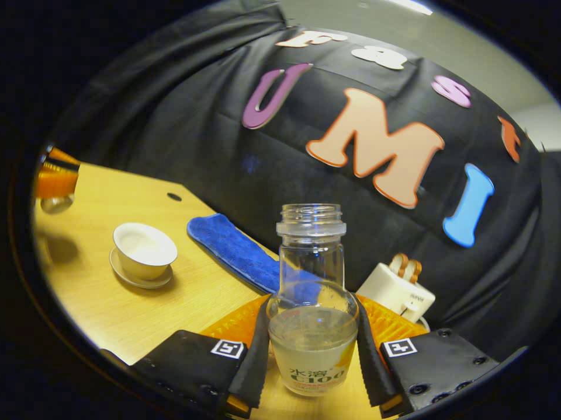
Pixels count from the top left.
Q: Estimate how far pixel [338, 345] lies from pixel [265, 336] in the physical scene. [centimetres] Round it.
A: I get 5 centimeters.
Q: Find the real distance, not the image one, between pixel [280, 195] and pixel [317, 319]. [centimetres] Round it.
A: 57 centimeters or so.
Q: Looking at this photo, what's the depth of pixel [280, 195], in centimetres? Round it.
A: Roughly 64 centimeters.
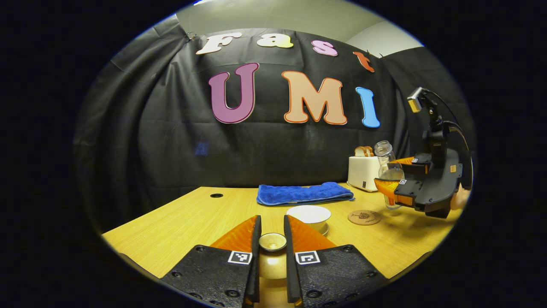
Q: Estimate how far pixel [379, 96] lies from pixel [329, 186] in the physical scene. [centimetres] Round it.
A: I get 79 centimeters.
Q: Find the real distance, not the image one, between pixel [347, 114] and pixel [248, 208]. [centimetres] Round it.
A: 67 centimeters or so.
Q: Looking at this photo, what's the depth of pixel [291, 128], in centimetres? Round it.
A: Roughly 60 centimeters.
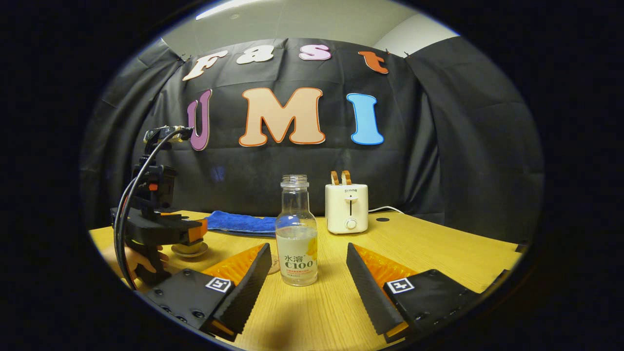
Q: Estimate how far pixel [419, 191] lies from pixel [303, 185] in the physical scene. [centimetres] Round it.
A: I get 83 centimeters.
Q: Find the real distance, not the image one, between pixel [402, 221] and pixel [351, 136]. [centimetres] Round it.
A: 53 centimeters or so.
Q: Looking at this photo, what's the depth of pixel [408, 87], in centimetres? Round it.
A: Roughly 73 centimeters.
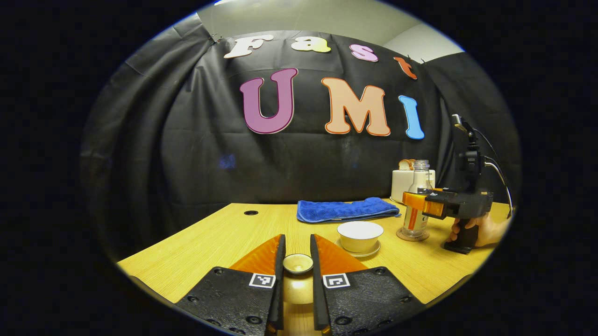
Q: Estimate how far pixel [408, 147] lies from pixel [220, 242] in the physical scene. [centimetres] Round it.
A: I get 88 centimeters.
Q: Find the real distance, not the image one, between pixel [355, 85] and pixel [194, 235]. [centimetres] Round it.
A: 89 centimeters or so.
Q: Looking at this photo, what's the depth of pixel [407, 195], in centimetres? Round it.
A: Roughly 25 centimeters.
